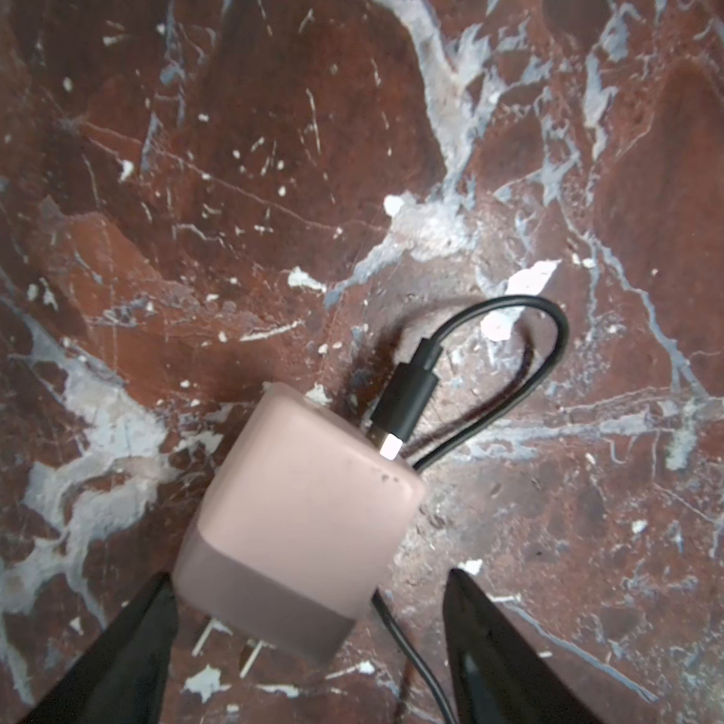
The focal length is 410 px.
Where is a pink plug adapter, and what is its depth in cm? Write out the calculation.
Location: (293, 538)
Opposite edges: (245, 633), (350, 424)
Size in the image = √((350 - 245)² + (633 - 424)²) = 234 px
True size ≈ 4.9 cm
Depth = focal length × true size / size in the image = 410 × 4.9 / 234 = 8.6 cm
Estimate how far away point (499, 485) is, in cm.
11.8
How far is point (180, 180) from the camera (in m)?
0.10
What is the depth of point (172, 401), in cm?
10.5
